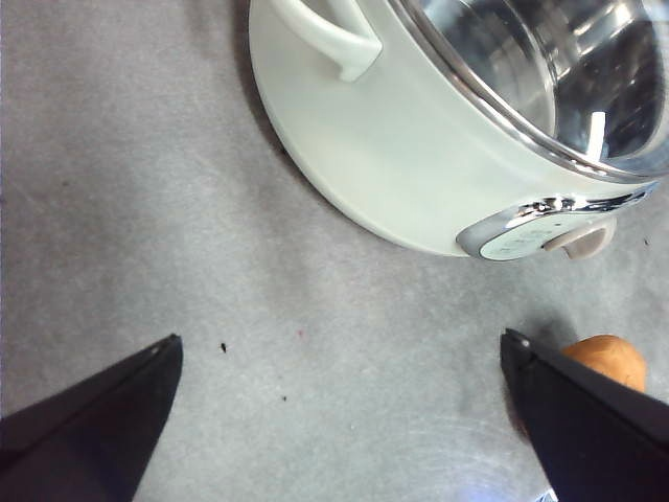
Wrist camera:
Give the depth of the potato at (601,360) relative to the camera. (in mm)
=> 312 mm.
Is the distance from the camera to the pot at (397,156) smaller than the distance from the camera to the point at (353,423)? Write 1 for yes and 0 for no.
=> 1
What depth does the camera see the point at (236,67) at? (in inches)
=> 11.9 in.
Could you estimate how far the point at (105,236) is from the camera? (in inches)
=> 9.5 in.
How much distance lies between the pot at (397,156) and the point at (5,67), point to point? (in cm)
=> 20.5 cm.
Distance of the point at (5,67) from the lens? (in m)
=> 0.242 m.
